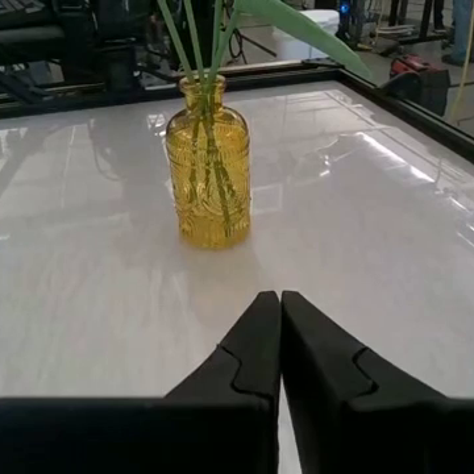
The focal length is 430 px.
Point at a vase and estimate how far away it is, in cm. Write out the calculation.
Pixel: (206, 129)
Endpoints: (205, 88), (211, 248)
Size in the image = √((211 − 205)² + (248 − 88)²) = 160 px
Real size ≈ 12.5 cm
Distance = focal length × real size / size in the image = 430 × 12.5 / 160 = 33.6 cm
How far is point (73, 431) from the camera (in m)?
0.034
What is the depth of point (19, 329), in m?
0.281
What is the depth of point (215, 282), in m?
0.315
